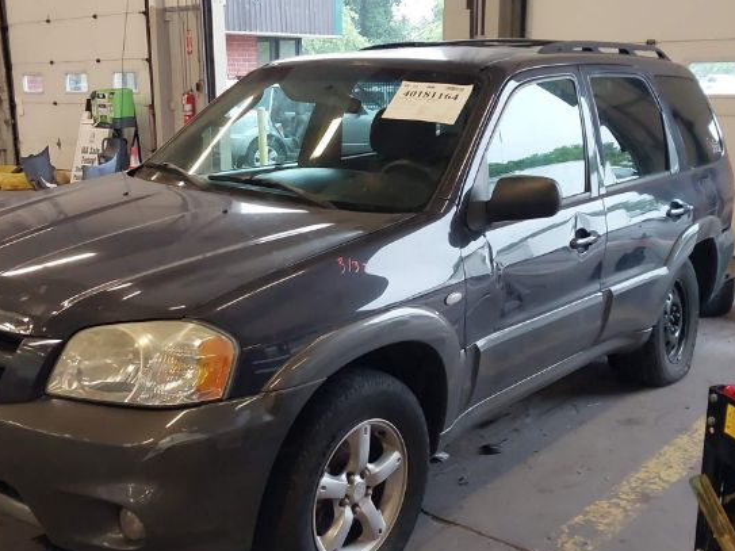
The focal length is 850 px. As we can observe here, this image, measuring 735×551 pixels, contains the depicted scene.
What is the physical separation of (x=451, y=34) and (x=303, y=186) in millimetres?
6673

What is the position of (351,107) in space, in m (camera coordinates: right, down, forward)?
(-0.06, -0.63, 3.20)

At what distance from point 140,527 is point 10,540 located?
1117mm

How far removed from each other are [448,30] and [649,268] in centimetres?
599

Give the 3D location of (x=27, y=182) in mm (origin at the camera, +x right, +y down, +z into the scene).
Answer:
(-4956, -1361, 12293)

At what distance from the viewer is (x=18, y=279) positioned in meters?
2.31

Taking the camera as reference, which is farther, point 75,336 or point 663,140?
point 663,140

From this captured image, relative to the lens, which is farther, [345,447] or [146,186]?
[146,186]

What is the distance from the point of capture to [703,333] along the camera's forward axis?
553cm

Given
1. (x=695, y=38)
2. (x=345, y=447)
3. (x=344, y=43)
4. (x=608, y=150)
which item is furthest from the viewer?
(x=344, y=43)

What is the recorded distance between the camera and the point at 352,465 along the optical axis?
8.17ft

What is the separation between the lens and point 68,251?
8.09ft

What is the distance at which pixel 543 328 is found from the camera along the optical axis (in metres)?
3.19

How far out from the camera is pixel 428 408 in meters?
2.82

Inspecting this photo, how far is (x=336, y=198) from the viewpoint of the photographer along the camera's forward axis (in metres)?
2.85

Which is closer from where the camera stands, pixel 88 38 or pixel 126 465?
pixel 126 465

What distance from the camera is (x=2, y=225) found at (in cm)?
277

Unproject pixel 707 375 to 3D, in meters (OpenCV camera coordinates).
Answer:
(1.87, 0.55, 4.71)

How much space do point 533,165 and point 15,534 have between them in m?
2.28

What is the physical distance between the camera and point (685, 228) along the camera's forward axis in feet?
13.6

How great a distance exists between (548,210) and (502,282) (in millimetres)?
345

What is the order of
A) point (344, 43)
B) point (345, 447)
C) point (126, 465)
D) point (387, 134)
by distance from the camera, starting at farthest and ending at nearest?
point (344, 43) → point (387, 134) → point (345, 447) → point (126, 465)

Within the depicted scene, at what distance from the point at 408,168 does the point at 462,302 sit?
50 centimetres
